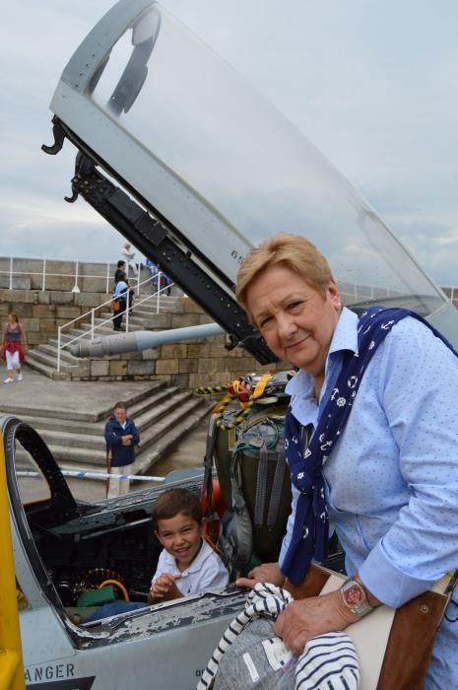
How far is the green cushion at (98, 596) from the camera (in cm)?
259.6
